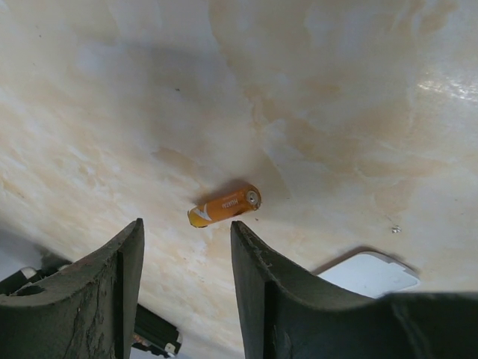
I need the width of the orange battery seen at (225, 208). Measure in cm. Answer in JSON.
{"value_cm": 1.1}
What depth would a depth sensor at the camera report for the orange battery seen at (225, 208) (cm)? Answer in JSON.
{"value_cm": 14.4}
